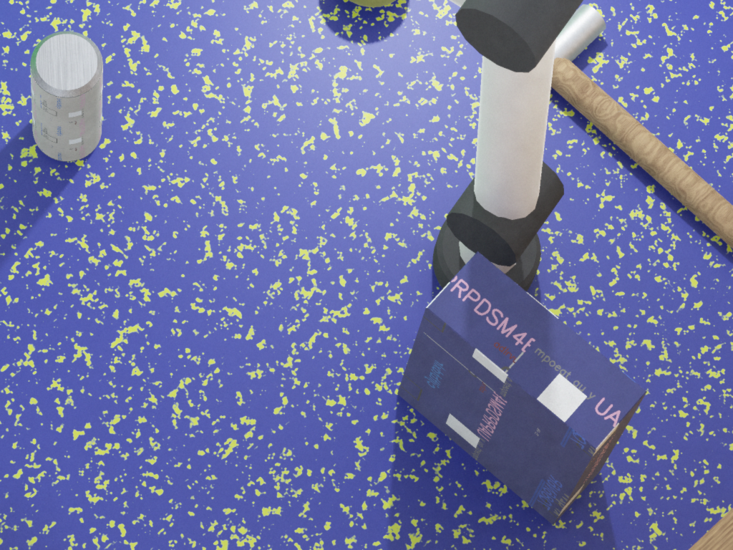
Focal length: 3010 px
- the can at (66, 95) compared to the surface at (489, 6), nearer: surface at (489, 6)
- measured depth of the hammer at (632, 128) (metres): 2.35
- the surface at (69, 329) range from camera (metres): 2.28
